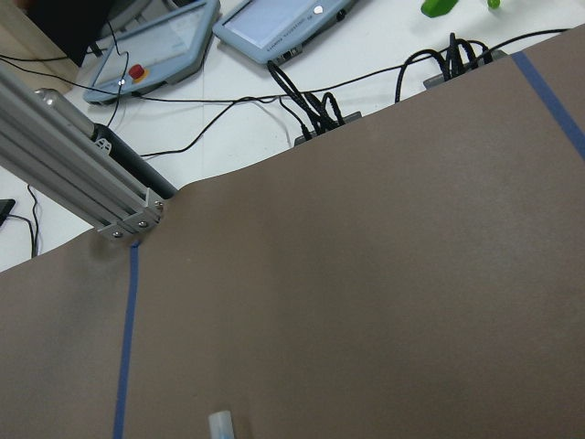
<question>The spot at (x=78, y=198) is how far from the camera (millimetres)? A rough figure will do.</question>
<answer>352 mm</answer>
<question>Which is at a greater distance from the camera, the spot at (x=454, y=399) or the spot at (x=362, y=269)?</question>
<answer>the spot at (x=362, y=269)</answer>
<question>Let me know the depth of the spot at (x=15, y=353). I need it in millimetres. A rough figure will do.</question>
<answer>386 mm</answer>
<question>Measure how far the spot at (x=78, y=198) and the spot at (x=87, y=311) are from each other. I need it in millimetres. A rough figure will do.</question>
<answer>104 mm</answer>
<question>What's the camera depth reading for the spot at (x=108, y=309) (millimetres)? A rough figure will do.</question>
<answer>376 mm</answer>
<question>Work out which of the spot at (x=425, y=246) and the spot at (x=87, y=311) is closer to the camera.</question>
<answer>the spot at (x=425, y=246)</answer>
